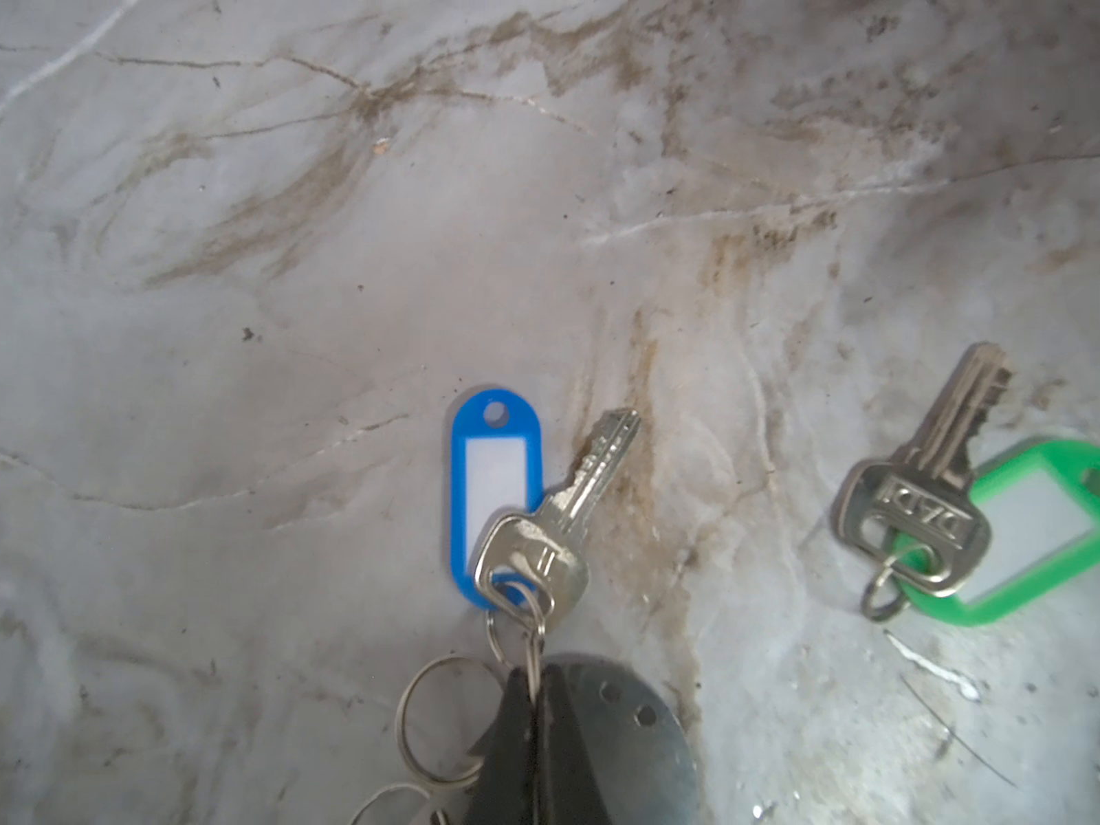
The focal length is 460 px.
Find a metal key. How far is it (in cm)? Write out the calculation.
Location: (908, 491)
Edges: (885, 563), (1010, 369)
Size in pixels = √((1010 - 885)² + (563 - 369)²) = 231 px
Physical size ≈ 4.9 cm
Distance from the camera = focal length · physical size / size in pixels = 460 · 4.9 / 231 = 9.8 cm
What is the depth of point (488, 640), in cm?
10.9
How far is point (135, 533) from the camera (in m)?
0.127
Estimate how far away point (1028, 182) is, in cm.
10.8
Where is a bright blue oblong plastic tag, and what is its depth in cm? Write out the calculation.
Location: (496, 425)
Edges: (451, 498), (541, 499)
Size in pixels = √((541 - 451)² + (499 - 498)²) = 90 px
Physical size ≈ 2.2 cm
Distance from the camera = focal length · physical size / size in pixels = 460 · 2.2 / 90 = 11.2 cm
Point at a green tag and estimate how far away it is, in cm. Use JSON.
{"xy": [1064, 502], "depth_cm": 9.5}
